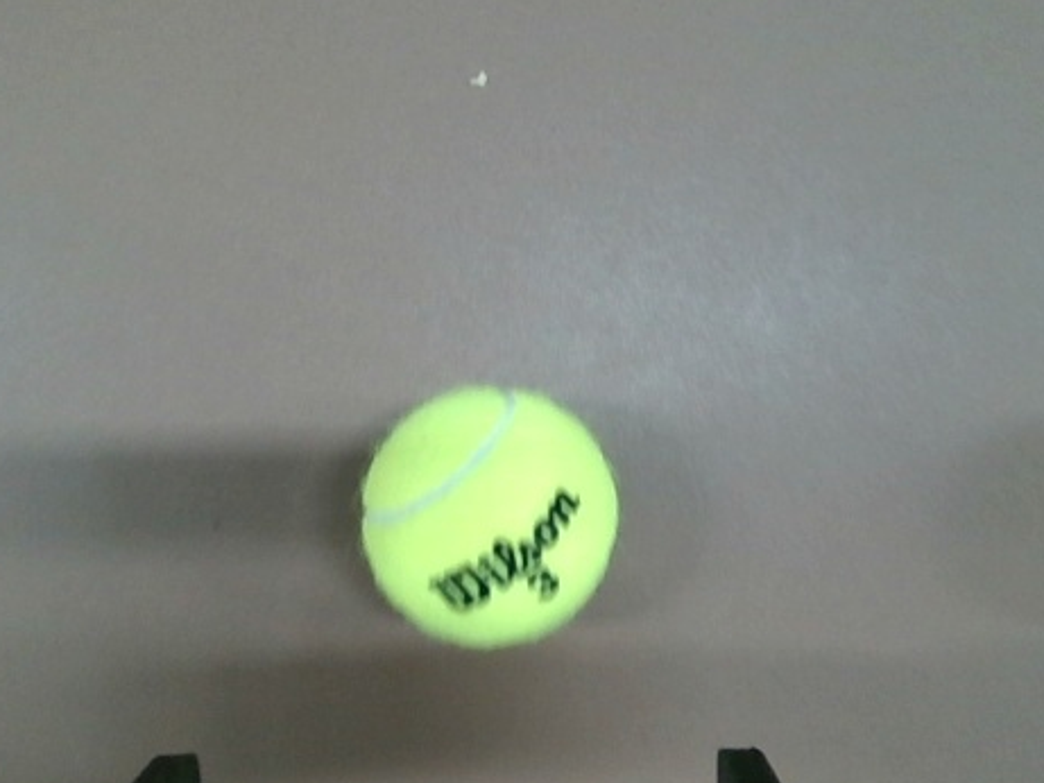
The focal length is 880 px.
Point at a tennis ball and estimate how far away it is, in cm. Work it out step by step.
Pixel: (492, 505)
Endpoints: (490, 388), (490, 648)
Size in the image = 648 - 388 = 260 px
Physical size ≈ 6.8 cm
Distance from the camera = focal length × physical size / size in the image = 880 × 6.8 / 260 = 23.0 cm
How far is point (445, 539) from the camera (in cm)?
21.5
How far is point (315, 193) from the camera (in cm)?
25.7
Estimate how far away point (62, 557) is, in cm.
26.1
